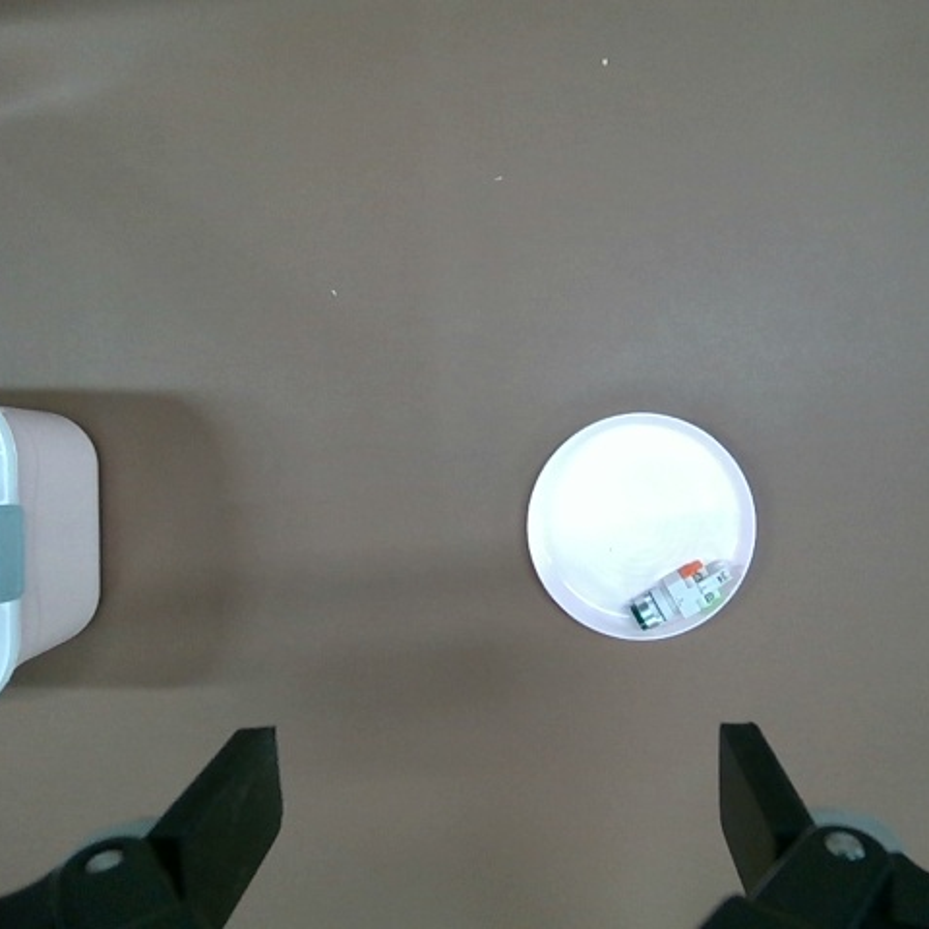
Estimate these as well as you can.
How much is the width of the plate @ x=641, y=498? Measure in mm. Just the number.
184

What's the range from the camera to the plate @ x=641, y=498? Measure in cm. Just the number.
61.9

